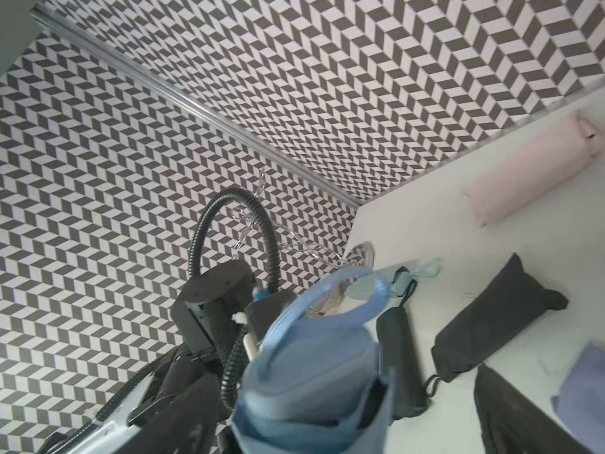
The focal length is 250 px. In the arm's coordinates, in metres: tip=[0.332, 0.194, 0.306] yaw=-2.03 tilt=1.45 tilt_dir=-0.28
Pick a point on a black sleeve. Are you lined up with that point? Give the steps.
Black sleeve: at (496, 326)
Going straight down, the gripper lands: below the picture
Offset right in the picture ≈ -0.035 m
Offset up in the picture ≈ 0.140 m
Picture right, in the arm's axes = (cos(yaw), sin(yaw)) = (cos(-2.03), sin(-2.03)) = (-0.443, -0.896)
Picture up, in the arm's axes = (-sin(yaw), cos(yaw)) = (0.896, -0.443)
Move = offset right × picture right + offset up × picture up = -0.035 × (-0.443, -0.896) + 0.140 × (0.896, -0.443) = (0.141, -0.031) m
Goal = tip + move = (0.332, 0.194) + (0.141, -0.031) = (0.473, 0.163) m
Length of the move = √(0.141² + (-0.031)²) = 0.144 m
Lined up (within 0.02 m)? 0.144 ≥ 0.02, so no
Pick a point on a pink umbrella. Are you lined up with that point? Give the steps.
Pink umbrella: at (532, 169)
Going straight down, the gripper lands: below the picture
Offset right in the picture ≈ 0.113 m
Offset up in the picture ≈ 0.302 m
Picture right, in the arm's axes = (cos(yaw), sin(yaw)) = (cos(-2.03), sin(-2.03)) = (-0.443, -0.896)
Picture up, in the arm's axes = (-sin(yaw), cos(yaw)) = (0.896, -0.443)
Move = offset right × picture right + offset up × picture up = 0.113 × (-0.443, -0.896) + 0.302 × (0.896, -0.443) = (0.221, -0.235) m
Goal = tip + move = (0.332, 0.194) + (0.221, -0.235) = (0.553, -0.041) m
Length of the move = √(0.221² + (-0.235)²) = 0.323 m
Lined up (within 0.02 m)? 0.323 ≥ 0.02, so no
